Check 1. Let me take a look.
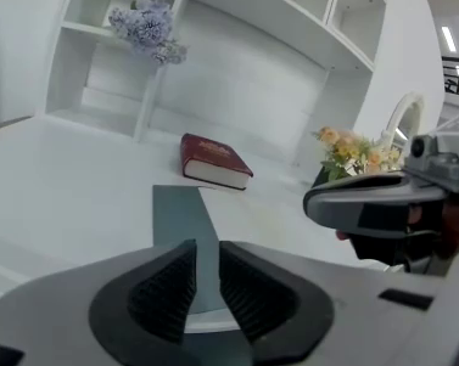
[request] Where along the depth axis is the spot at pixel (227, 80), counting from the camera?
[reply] about 25.1 inches
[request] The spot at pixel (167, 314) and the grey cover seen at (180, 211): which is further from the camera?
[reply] the grey cover seen at (180, 211)
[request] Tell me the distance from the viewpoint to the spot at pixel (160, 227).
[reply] about 9.0 inches
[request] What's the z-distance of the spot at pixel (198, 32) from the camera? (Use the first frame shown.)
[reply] about 20.3 inches
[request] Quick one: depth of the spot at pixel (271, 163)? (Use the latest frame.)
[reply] about 31.5 inches
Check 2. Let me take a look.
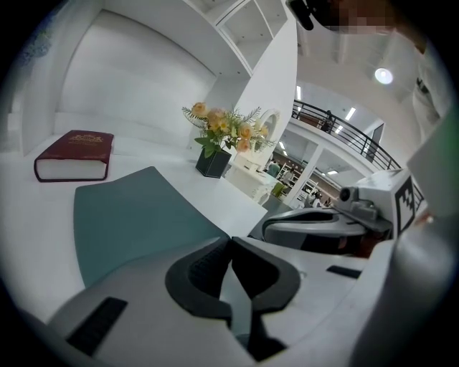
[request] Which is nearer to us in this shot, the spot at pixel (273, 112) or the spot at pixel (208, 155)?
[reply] the spot at pixel (208, 155)
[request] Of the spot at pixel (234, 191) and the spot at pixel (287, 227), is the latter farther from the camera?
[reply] no
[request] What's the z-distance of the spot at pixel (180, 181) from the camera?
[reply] about 11.9 inches
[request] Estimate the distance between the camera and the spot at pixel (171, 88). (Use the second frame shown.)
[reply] about 15.4 inches
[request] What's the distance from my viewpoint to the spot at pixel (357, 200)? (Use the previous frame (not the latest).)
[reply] about 4.8 inches
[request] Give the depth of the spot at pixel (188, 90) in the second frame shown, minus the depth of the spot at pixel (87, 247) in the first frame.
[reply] 11.8 inches
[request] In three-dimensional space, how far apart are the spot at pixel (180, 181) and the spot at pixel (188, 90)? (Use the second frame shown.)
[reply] about 20.5 inches
